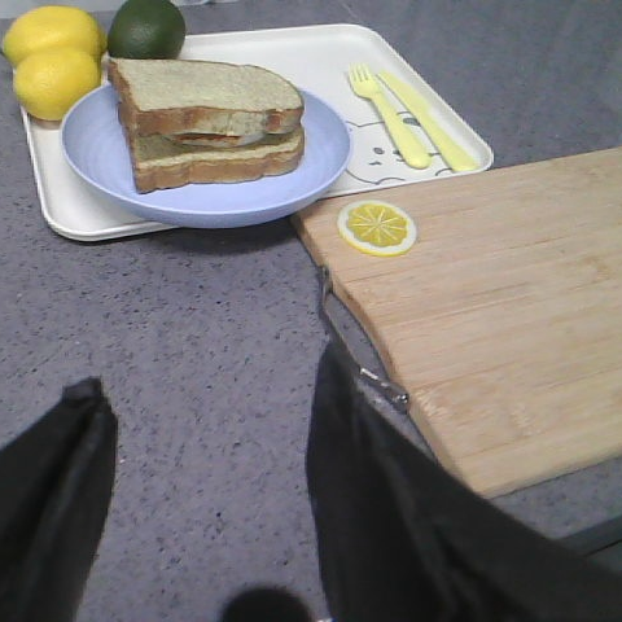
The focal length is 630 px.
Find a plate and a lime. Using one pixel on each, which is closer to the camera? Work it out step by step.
Plate: at (101, 156), depth ≈ 50.8 cm
Lime: at (147, 26), depth ≈ 56.3 cm
Comparison: 50.8 < 56.3
Closer to the camera: plate
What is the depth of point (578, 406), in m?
0.369
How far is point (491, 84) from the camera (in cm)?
65.1
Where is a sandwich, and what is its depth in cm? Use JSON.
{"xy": [207, 119], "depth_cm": 44.8}
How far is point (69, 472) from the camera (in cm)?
9.3
